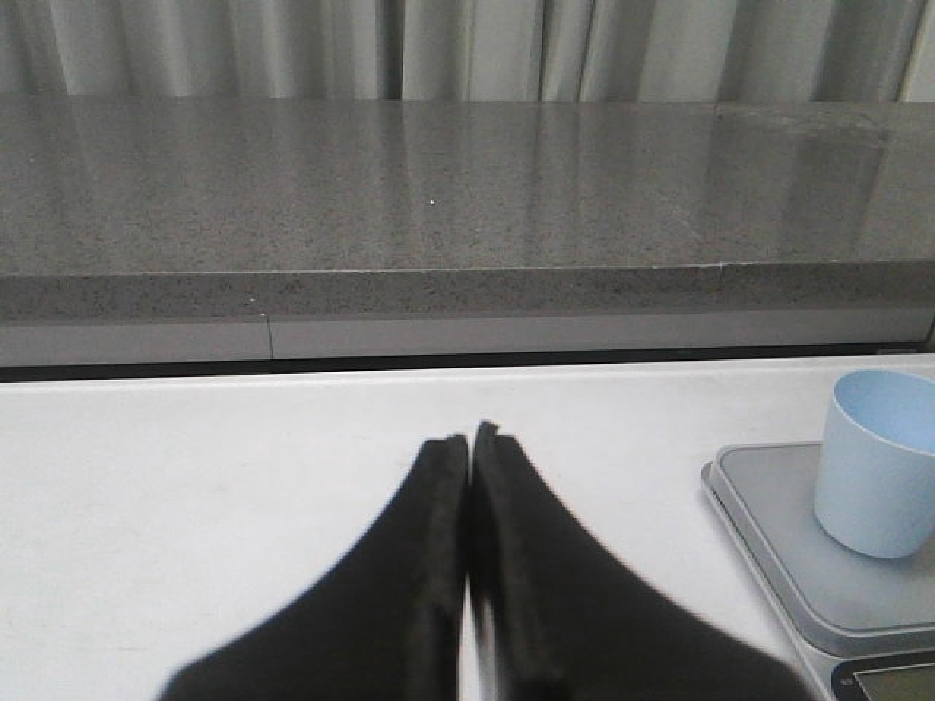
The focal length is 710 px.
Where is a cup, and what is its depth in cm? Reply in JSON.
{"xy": [874, 488], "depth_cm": 37.0}
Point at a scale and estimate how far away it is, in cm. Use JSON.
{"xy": [855, 612], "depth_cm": 36.6}
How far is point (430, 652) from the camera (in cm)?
6.6
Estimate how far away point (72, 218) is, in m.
0.640
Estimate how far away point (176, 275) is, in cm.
55.1
